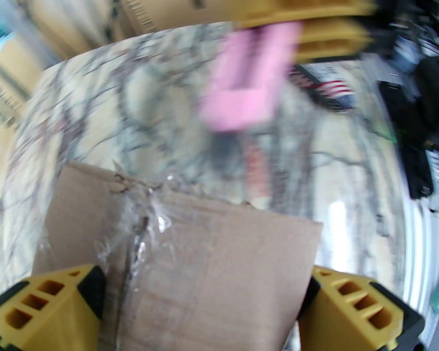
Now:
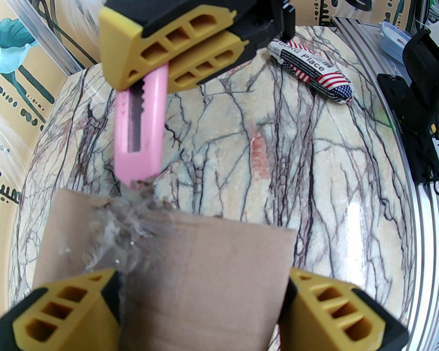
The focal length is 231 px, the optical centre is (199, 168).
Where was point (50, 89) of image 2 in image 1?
[24, 86]
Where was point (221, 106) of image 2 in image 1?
hidden
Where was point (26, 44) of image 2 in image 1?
[3, 36]
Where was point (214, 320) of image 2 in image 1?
moved
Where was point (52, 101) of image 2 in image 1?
[26, 99]
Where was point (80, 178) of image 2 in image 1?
hidden
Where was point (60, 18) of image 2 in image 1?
[38, 6]
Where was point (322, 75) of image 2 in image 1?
[325, 83]
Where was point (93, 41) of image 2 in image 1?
[71, 31]
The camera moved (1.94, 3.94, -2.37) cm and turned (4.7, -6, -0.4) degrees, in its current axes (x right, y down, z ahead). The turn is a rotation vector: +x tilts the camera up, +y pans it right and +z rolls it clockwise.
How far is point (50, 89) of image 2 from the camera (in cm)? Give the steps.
Match in image 1: (24, 86)
Lens distortion: too large to triangulate
Depth by eye ≈ 50.7 cm
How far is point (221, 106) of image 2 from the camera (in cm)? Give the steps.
Match in image 1: hidden, so can't triangulate
Depth by eye ≈ 32.4 cm
